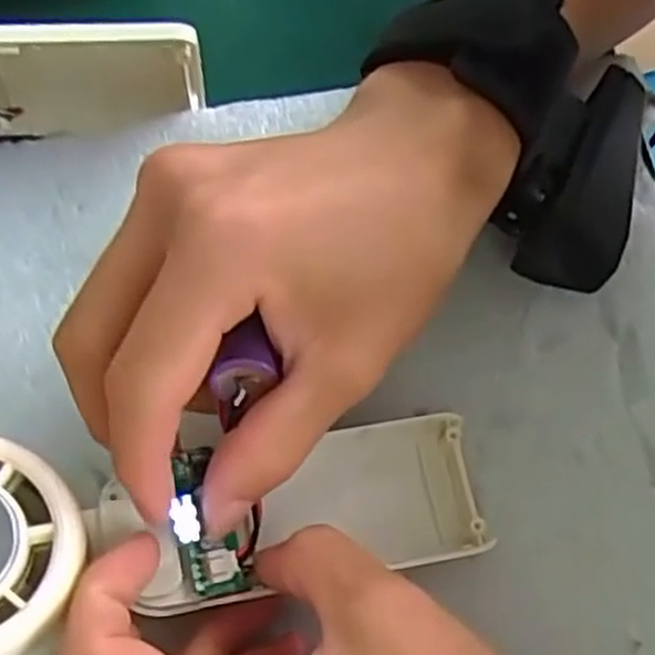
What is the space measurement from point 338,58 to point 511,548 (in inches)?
9.10

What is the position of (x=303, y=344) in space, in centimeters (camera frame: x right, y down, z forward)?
(-0.5, 0.5, 21.0)

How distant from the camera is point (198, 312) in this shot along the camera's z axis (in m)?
0.192

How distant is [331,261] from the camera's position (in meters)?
0.202

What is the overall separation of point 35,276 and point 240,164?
11.7cm

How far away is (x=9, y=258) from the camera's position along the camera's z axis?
0.964 ft

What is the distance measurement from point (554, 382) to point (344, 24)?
190 millimetres

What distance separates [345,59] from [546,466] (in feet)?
0.687

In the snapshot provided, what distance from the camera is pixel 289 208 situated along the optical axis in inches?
7.74

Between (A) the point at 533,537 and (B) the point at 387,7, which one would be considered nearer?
(A) the point at 533,537

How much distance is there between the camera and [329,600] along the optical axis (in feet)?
0.642

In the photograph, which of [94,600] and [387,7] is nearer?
[94,600]

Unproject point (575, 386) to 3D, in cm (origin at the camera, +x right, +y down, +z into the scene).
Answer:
(7.9, 2.0, 27.2)

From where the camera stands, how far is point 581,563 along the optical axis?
0.812 feet

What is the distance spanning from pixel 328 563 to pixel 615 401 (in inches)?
4.57

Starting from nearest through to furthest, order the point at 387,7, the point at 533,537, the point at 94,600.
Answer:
the point at 94,600, the point at 533,537, the point at 387,7

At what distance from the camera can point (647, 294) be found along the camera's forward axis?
282mm

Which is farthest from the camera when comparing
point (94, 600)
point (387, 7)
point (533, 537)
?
point (387, 7)

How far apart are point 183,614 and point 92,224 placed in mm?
135

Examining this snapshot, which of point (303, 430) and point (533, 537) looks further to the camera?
point (533, 537)

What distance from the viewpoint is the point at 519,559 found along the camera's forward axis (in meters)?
0.248

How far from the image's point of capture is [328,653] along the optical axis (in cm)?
18.7

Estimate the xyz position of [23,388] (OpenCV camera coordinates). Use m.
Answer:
(-0.094, 0.020, 0.273)
